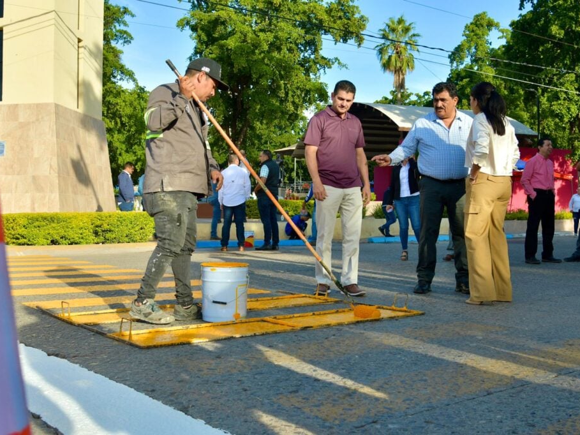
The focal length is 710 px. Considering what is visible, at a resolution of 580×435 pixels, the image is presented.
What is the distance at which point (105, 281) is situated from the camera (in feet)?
27.4

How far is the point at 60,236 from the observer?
14.7 metres

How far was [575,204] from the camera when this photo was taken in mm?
23482

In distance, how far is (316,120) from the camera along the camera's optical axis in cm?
736

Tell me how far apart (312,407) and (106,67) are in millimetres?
40156

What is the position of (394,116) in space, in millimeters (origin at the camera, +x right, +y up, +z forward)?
(4239, 4097, 28784)

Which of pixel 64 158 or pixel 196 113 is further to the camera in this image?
pixel 64 158

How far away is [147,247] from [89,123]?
6.47 metres

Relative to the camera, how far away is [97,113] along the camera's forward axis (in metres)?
20.5

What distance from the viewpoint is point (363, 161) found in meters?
7.56

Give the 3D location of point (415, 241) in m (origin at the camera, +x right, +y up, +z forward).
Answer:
(3.13, -0.60, 17.72)

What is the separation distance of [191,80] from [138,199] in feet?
79.7

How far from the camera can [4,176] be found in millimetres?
17360

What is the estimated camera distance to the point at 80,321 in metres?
5.40

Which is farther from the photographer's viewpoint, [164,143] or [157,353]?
[164,143]

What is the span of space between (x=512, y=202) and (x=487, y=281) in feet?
102

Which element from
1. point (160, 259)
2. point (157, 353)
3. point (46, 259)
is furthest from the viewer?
point (46, 259)

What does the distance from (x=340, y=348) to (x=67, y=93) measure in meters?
15.6

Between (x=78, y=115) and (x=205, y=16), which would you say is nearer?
(x=78, y=115)

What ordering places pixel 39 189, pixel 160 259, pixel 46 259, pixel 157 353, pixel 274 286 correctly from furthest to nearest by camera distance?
pixel 39 189 > pixel 46 259 > pixel 274 286 > pixel 160 259 > pixel 157 353

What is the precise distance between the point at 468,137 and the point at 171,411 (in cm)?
481

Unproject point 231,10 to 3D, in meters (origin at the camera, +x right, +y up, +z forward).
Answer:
(-3.01, 10.72, 36.69)

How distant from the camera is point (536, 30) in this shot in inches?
1409
